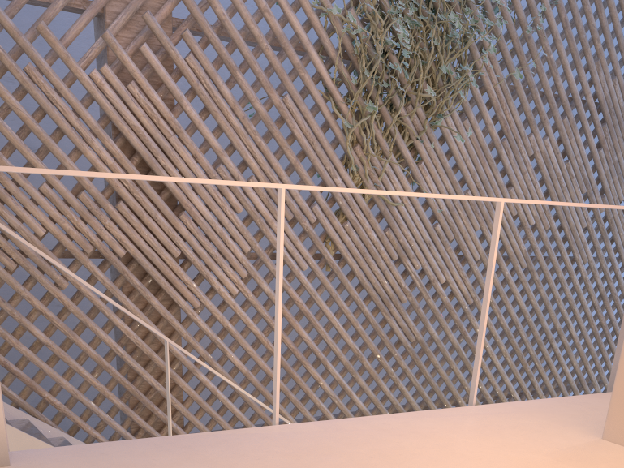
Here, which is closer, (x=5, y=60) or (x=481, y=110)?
(x=5, y=60)

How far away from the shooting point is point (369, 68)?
335 centimetres

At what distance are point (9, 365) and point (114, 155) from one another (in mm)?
836

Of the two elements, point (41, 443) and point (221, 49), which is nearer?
point (41, 443)

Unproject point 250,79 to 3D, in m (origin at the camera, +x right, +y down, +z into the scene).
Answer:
(-0.37, -0.83, 4.56)

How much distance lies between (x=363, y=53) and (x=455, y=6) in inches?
22.5

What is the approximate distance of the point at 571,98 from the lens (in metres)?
4.17

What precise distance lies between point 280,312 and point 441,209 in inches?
87.4

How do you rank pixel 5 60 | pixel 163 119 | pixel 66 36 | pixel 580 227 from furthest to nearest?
pixel 580 227
pixel 163 119
pixel 66 36
pixel 5 60

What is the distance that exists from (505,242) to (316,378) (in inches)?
51.8

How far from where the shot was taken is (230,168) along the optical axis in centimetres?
291

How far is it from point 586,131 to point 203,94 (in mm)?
2244

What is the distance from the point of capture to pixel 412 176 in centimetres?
351

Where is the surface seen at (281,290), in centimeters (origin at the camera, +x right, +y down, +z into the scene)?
(-6, 11, 146)

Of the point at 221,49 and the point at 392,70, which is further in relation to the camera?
the point at 392,70

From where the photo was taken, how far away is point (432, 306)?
3.56 meters

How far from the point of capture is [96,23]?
2.81m

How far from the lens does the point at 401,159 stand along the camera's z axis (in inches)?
135

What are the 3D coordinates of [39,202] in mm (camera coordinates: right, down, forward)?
(-937, -103, 2494)

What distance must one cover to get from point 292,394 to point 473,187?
137 cm

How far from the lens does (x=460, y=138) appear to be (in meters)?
3.31

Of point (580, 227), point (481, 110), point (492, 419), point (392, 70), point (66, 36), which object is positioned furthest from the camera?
point (580, 227)

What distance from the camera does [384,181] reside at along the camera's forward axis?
3345mm
